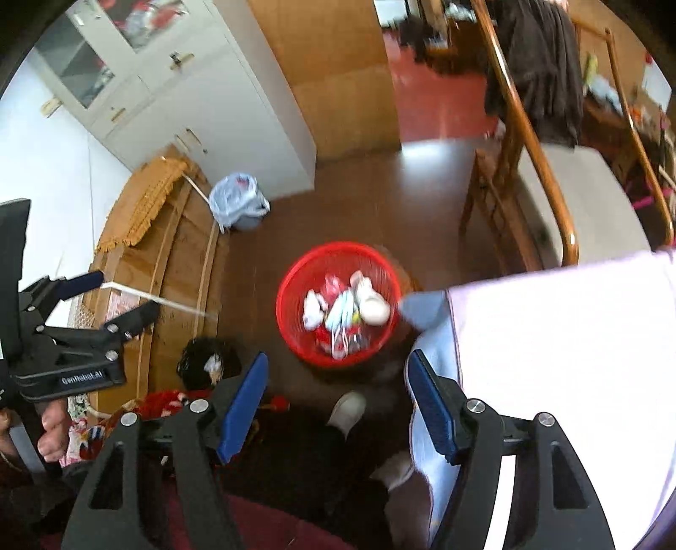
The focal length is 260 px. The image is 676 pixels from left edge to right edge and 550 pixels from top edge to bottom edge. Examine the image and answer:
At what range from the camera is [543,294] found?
0.173 m

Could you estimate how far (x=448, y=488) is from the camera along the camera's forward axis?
14.1 centimetres

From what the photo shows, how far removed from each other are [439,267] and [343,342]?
2.261 feet

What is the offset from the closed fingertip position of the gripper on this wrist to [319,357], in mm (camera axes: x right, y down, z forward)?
(-33, 70, 266)

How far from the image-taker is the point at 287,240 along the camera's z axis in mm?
1197

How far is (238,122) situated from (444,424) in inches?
44.92

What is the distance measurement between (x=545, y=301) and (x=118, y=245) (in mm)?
1065

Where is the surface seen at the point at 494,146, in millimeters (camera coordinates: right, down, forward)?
(962, -890, 1238)

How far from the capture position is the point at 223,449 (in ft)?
0.200

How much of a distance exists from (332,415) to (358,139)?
145.0 cm

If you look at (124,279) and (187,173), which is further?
(187,173)

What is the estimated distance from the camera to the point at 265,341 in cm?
103.9

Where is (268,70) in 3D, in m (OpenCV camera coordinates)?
(-0.296, -0.907, 0.769)

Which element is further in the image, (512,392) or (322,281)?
(322,281)

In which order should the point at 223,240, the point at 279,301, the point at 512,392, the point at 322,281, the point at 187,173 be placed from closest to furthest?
the point at 512,392 → the point at 279,301 → the point at 322,281 → the point at 187,173 → the point at 223,240

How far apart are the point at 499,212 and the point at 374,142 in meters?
1.102

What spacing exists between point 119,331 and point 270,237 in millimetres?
1170

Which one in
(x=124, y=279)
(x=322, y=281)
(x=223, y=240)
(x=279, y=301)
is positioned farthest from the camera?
(x=223, y=240)

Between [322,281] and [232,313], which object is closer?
[322,281]

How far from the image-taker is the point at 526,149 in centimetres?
35.8

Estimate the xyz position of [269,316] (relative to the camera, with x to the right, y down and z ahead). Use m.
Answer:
(-0.300, 0.116, 1.075)

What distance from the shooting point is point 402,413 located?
816 mm

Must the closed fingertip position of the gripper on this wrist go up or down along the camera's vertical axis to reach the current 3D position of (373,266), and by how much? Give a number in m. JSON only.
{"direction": "up", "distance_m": 0.075}

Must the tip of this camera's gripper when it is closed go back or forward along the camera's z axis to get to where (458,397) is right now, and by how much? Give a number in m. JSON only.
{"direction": "back", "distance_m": 0.050}

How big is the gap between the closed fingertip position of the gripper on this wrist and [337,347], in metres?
0.307

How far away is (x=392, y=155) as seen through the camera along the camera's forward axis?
1.312 meters

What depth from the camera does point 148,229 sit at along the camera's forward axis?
735 mm
